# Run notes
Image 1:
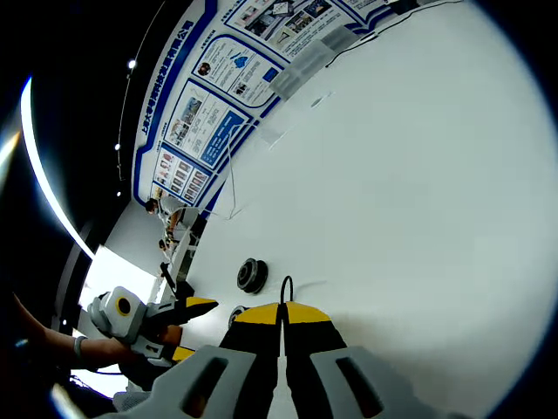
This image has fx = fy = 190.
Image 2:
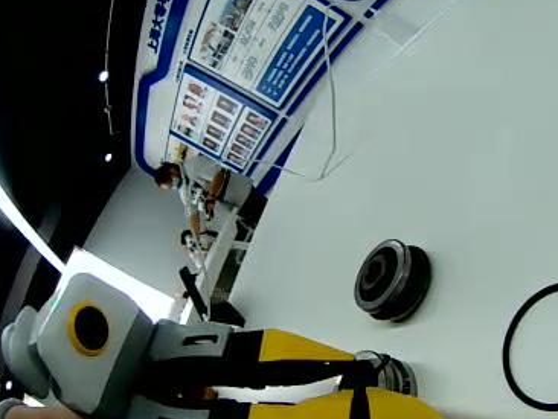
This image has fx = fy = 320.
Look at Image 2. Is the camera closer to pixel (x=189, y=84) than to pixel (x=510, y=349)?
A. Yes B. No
B. No
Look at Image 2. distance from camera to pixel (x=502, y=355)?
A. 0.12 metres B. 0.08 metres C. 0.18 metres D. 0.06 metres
B. 0.08 metres
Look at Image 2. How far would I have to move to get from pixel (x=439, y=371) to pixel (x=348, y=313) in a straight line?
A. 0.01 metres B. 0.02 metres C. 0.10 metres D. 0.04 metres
C. 0.10 metres
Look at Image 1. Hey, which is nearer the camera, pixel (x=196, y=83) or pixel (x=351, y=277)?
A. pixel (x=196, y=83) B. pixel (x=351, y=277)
B. pixel (x=351, y=277)
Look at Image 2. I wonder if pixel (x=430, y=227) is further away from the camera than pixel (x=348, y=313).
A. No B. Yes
A. No
